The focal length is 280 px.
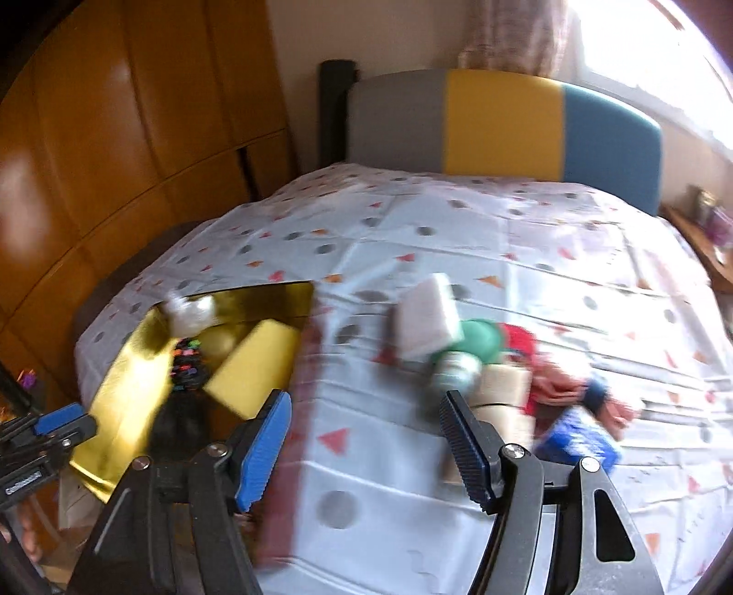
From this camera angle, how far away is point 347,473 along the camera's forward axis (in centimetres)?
19.8

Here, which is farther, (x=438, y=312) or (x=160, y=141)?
(x=160, y=141)

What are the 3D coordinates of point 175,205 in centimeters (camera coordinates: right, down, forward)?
(-72.1, -43.4, 83.1)

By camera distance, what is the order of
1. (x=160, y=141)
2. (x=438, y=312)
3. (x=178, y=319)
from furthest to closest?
(x=160, y=141) > (x=178, y=319) > (x=438, y=312)

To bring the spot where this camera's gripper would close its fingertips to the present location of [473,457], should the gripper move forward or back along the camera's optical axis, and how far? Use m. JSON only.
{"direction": "back", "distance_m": 0.054}

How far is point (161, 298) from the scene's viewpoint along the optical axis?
437 mm

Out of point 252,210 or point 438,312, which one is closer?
point 438,312

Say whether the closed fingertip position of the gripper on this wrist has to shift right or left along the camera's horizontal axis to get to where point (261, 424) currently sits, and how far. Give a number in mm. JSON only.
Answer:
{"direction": "left", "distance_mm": 36}

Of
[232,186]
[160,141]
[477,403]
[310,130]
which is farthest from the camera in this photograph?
[310,130]

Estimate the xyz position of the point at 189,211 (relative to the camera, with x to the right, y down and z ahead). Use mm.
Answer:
(-690, -427, 895)

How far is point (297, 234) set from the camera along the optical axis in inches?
19.84

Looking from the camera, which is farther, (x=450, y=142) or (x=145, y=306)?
(x=450, y=142)

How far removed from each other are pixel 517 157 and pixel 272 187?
1090mm

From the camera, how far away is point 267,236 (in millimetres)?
519

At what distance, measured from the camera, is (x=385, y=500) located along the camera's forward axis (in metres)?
0.180

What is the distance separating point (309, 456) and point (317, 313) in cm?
13.8

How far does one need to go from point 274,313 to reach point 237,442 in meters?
0.261

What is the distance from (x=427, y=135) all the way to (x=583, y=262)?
2.125ft

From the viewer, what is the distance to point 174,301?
306 mm

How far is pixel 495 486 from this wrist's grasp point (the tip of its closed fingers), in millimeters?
76

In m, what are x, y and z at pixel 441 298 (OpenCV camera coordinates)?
(0.074, -0.020, 0.264)

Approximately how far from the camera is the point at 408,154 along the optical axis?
80.9cm

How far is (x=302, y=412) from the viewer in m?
0.242

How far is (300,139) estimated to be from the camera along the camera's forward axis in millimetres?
1245

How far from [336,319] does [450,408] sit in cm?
23.6

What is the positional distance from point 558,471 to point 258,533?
0.642ft

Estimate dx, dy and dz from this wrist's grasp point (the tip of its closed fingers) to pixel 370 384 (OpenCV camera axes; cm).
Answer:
(0.5, 2.4, 12.8)
